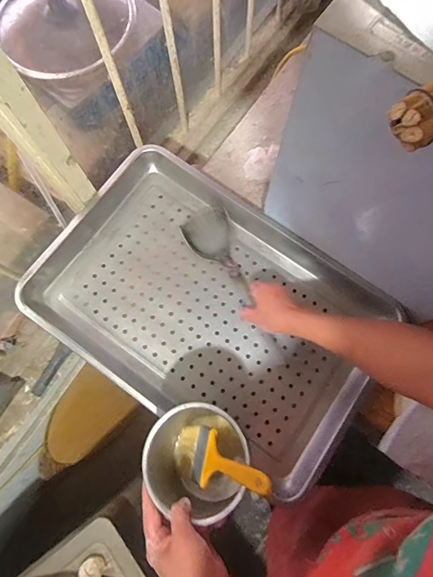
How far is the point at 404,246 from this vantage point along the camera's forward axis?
540 millimetres

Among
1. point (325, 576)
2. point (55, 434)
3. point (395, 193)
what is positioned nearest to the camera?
point (325, 576)

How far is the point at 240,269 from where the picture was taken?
28.28 inches

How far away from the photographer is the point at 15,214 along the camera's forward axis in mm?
907

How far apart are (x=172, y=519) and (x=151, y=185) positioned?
570mm

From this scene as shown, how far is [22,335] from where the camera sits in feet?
2.837

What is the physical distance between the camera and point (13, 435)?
85.6 centimetres

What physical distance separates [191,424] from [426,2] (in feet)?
1.841

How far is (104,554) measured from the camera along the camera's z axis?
2.338 feet

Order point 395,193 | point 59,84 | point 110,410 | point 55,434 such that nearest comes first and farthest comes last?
point 395,193
point 59,84
point 55,434
point 110,410

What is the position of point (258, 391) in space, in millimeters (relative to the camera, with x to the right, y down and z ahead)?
(74, 181, 665)

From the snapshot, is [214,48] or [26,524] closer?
[214,48]

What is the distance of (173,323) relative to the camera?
0.693 metres

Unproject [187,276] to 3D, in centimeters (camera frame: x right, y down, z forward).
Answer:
(-5.4, -2.3, 71.6)

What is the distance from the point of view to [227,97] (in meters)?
1.011

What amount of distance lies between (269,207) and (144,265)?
25.8cm

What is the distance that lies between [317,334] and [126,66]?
1.949 feet

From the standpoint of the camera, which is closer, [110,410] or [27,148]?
[27,148]

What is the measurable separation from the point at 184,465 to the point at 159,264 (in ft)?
1.167

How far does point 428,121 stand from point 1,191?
960mm

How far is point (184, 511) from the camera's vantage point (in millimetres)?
449

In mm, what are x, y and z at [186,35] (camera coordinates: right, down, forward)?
(-66, -559, 833)

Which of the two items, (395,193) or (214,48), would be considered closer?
(395,193)
